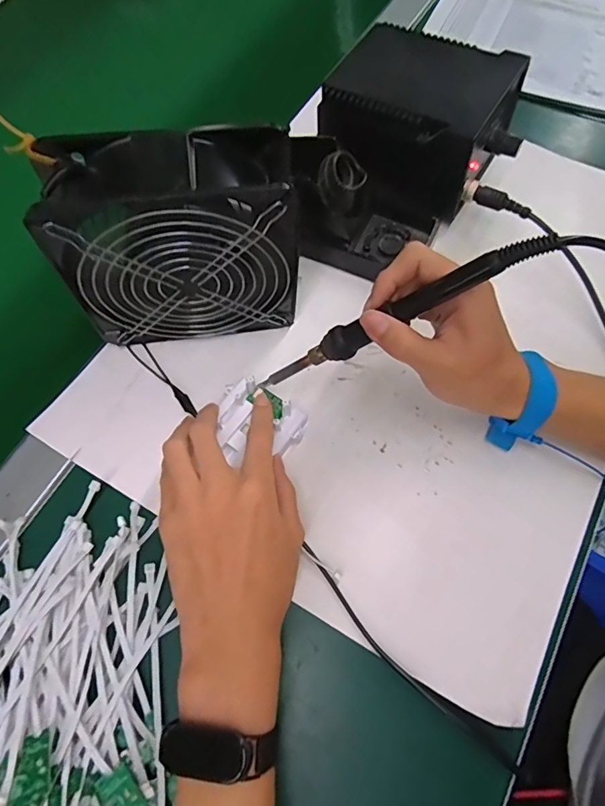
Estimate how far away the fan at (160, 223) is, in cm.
32.9
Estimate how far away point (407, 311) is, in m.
0.291
